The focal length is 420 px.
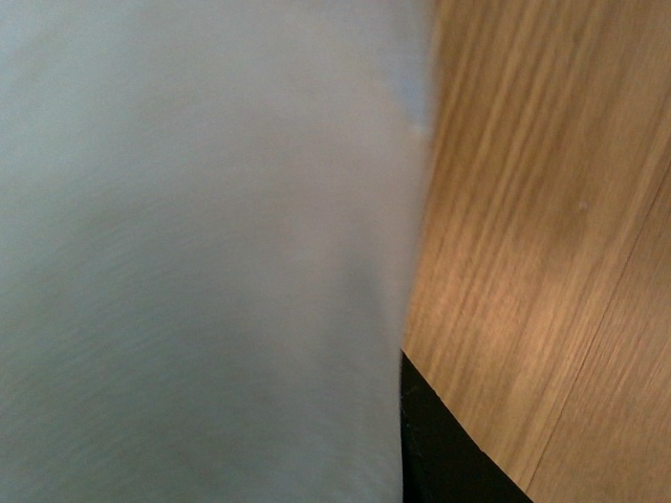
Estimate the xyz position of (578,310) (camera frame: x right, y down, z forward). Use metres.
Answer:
(0.099, 0.022, 0.169)

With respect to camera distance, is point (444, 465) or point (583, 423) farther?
point (583, 423)

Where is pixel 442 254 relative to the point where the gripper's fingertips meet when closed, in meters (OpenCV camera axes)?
(0.031, -0.023, 0.051)

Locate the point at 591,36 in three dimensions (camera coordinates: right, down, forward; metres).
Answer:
(0.089, -0.077, 0.144)

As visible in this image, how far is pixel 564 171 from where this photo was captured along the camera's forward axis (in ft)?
0.50

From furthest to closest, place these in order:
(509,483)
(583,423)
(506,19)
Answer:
(583,423), (506,19), (509,483)

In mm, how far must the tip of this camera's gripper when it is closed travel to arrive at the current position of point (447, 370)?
75

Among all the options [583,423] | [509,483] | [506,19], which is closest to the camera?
[509,483]

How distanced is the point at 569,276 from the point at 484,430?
0.07m

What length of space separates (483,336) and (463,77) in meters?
0.10

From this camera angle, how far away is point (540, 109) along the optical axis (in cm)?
14.7

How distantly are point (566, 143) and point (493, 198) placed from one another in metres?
0.03

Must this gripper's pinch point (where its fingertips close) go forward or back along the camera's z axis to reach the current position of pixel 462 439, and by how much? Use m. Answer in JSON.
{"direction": "back", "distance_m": 0.033}

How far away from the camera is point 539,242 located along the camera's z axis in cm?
15.9

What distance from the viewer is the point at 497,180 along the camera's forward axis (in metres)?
0.15

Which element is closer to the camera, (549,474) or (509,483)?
(509,483)

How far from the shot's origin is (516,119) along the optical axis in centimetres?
14.6

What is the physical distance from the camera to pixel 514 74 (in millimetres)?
142

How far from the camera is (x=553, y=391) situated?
17.4cm

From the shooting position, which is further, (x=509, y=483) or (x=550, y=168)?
(x=550, y=168)

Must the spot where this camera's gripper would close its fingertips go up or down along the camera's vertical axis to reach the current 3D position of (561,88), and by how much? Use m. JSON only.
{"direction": "up", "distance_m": 0.082}

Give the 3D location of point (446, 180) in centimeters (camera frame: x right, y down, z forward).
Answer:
(3.8, -2.6, 14.5)

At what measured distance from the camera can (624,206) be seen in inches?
6.38

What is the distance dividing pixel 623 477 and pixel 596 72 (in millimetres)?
179

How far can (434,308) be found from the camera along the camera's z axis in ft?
0.51

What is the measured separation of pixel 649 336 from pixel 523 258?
0.07 m

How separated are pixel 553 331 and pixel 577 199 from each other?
0.05 meters
